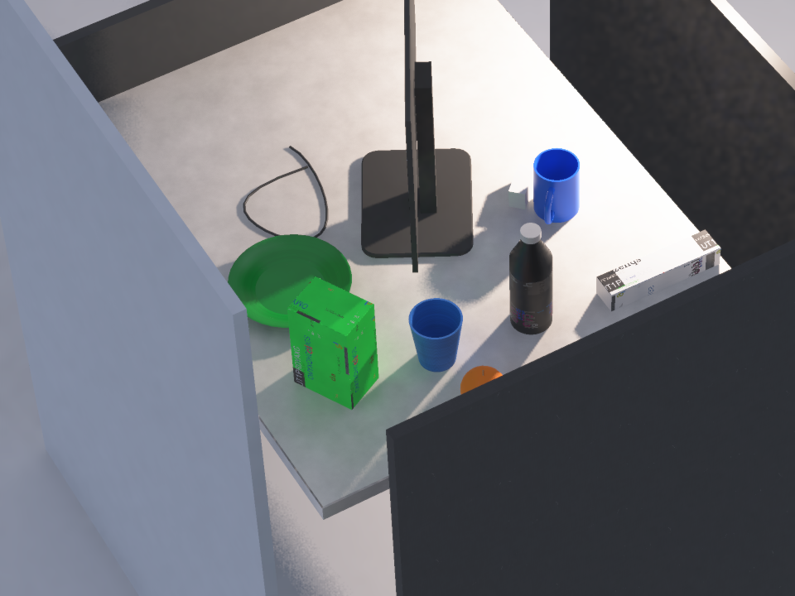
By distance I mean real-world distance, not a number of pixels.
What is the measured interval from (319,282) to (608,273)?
0.455m

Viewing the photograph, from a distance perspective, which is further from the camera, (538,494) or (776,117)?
(776,117)

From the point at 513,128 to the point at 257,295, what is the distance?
1.694ft

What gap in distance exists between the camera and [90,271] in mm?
4654

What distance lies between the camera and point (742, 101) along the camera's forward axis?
16.055 ft

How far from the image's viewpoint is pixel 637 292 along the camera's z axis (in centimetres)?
465.6

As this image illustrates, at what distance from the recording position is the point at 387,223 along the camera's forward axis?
4778 millimetres

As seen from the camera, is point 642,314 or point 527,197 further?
point 527,197

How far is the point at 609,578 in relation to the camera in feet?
14.618

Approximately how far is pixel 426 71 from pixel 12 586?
1.303m

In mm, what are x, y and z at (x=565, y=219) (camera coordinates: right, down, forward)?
(255, -119, 4777)

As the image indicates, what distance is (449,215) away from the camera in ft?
15.694

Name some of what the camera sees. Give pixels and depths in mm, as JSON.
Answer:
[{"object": "box", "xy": [333, 343], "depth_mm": 4459}]

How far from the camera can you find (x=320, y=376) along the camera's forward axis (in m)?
4.539

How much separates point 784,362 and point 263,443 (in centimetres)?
144.4

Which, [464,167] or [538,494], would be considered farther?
[464,167]

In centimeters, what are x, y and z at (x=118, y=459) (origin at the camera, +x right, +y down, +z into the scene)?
(-44.7, 25.9, 502.1)

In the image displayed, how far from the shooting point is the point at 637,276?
4653mm
